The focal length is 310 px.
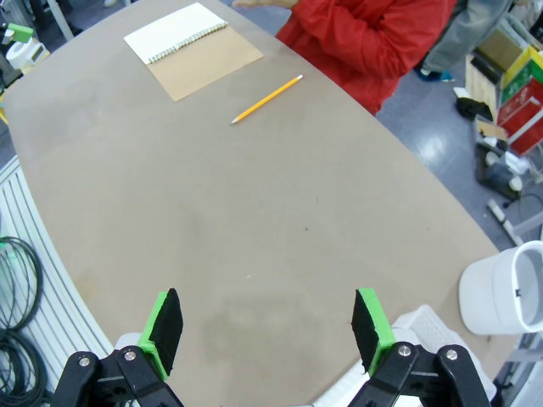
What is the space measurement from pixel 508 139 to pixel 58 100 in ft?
7.66

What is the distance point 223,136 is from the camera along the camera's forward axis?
1.681ft

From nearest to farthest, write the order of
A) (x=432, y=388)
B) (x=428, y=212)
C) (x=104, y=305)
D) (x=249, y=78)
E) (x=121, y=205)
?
(x=432, y=388) < (x=104, y=305) < (x=121, y=205) < (x=428, y=212) < (x=249, y=78)

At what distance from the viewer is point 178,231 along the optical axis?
45.3cm

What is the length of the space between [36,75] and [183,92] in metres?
0.44

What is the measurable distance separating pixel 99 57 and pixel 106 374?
2.389 feet

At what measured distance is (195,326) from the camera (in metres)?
0.41

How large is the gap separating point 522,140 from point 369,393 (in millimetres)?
2290

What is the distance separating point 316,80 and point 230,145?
0.23 meters

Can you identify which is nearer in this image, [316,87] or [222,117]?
[222,117]

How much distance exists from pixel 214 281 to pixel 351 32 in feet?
1.75

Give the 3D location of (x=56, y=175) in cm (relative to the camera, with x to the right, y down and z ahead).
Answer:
(-40.0, -6.4, 47.0)

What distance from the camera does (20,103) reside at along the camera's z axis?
1.719ft

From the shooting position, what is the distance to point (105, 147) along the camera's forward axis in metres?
0.49

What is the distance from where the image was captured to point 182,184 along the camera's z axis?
479 mm

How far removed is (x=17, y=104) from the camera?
52.3 centimetres

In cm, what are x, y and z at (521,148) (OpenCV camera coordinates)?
(172.2, -42.6, 158.9)

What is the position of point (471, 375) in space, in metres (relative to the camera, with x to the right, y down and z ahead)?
(0.061, 0.051, 0.070)

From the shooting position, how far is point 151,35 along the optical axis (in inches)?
23.49

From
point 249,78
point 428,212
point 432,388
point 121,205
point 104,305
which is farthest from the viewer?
point 249,78

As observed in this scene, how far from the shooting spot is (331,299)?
0.43 m

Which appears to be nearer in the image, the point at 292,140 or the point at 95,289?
the point at 95,289

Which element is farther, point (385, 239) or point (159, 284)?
point (385, 239)
